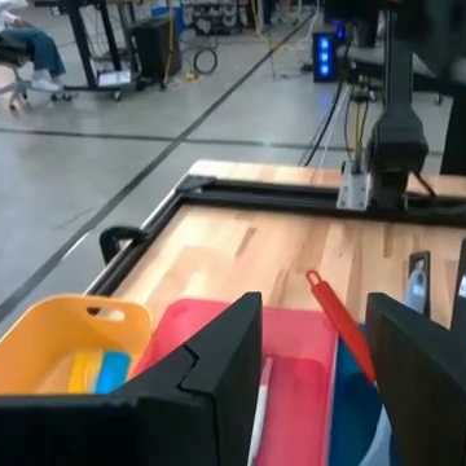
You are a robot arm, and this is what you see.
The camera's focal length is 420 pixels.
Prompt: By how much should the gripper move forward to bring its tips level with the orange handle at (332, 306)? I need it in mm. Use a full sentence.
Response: Ignoring sideways offset, the orange handle at (332, 306) is ahead of the fingertips along the approach axis by 276 mm.

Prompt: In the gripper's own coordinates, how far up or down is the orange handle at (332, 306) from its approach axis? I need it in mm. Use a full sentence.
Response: The up/down move of the end effector in its own frame that lines it up with the orange handle at (332, 306) is 154 mm down.

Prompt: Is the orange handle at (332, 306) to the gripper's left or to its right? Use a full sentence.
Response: From the hand's current position, the orange handle at (332, 306) is to the right.

